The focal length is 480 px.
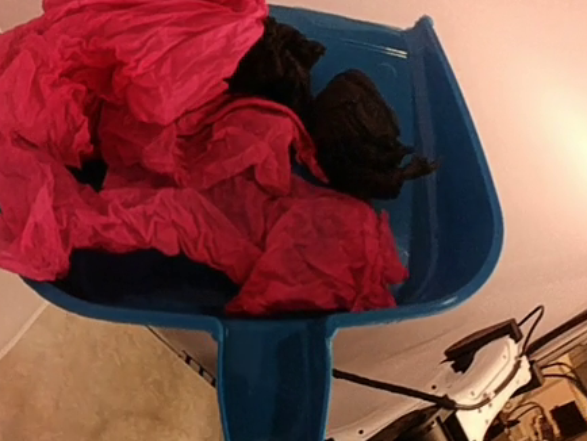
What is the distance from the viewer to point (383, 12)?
518mm

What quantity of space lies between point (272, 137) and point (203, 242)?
0.029 metres

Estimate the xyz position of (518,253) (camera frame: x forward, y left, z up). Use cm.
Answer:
(66.6, -34.0, -4.5)

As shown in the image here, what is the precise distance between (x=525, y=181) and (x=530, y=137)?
65 millimetres

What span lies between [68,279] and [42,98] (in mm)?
40

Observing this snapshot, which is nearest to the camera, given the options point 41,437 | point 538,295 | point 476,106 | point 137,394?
point 41,437

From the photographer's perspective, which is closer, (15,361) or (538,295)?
(15,361)

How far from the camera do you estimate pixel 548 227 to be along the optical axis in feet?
2.119

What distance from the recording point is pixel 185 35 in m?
0.099

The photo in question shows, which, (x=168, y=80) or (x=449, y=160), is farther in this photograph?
(x=449, y=160)

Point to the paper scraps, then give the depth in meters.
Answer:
(167, 157), 0.099 meters

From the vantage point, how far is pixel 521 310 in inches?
28.12

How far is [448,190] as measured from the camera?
12.4cm

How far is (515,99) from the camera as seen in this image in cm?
56.1

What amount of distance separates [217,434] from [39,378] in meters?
0.280

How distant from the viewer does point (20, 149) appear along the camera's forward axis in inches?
3.34

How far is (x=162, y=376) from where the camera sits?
58.8cm

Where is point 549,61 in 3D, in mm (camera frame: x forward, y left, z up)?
(534, -330, 207)
